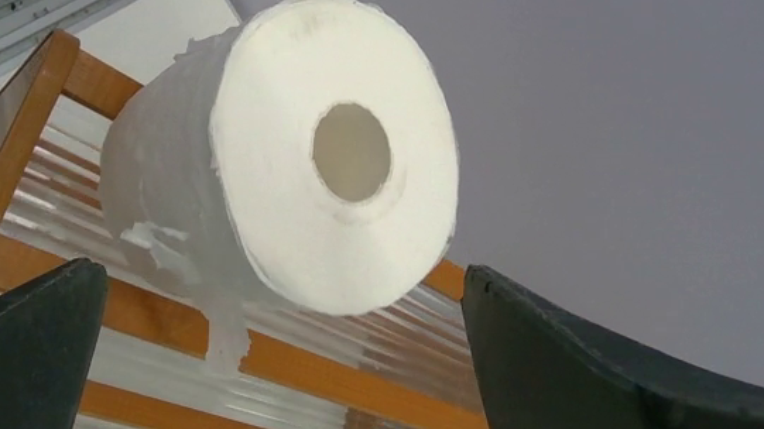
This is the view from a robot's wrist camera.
does the plain white paper towel roll fall within 0.09 m of gripper tips
Answer yes or no.
Answer:
Yes
